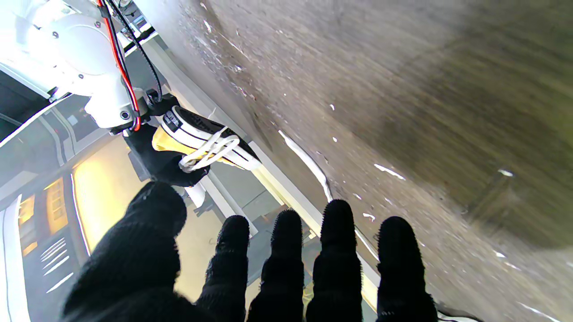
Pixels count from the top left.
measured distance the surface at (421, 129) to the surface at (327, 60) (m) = 0.063
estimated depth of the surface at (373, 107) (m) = 0.130
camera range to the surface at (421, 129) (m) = 0.110
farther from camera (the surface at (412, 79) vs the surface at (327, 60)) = surface at (327, 60)
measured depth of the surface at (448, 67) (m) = 0.080
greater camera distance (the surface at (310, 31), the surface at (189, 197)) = surface at (189, 197)
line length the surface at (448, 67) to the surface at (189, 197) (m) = 0.669
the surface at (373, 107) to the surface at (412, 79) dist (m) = 0.034
